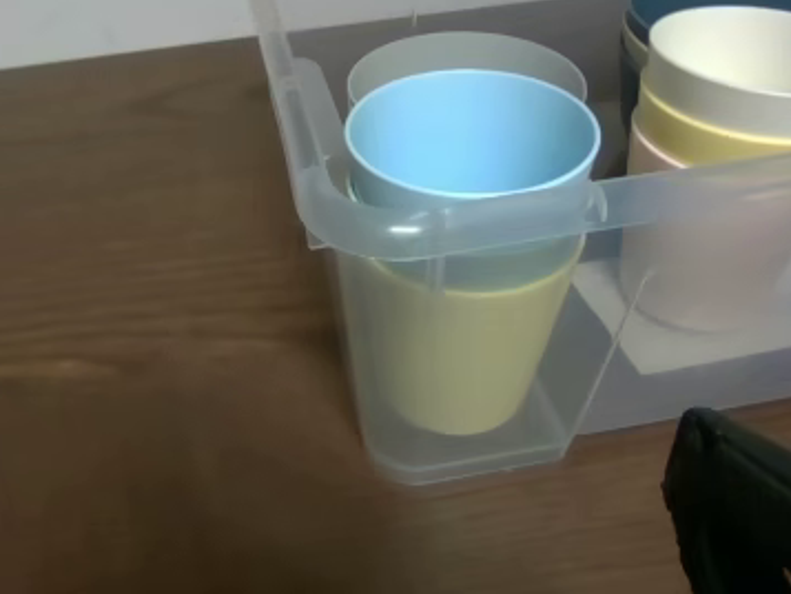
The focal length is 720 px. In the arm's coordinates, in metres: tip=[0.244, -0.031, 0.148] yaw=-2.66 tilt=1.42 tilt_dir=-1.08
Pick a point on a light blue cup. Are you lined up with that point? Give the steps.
Light blue cup: at (470, 154)
Spot straight below the gripper: below the image
Error right in the image ≈ 0.056 m
Error up in the image ≈ 0.163 m
Image right, in the arm's axes = (cos(yaw), sin(yaw)) = (cos(-2.66), sin(-2.66)) = (-0.886, -0.463)
Image up, in the arm's axes = (-sin(yaw), cos(yaw)) = (0.463, -0.886)
Move = error right × image right + error up × image up = 0.056 × (-0.886, -0.463) + 0.163 × (0.463, -0.886) = (0.026, -0.170) m
New position = tip + move = (0.244, -0.031) + (0.026, -0.170) = (0.270, -0.201) m
Distance to move = √(0.026² + (-0.170)²) = 0.172 m
Lined up (within 0.02 m)? 0.172 ≥ 0.02, so no
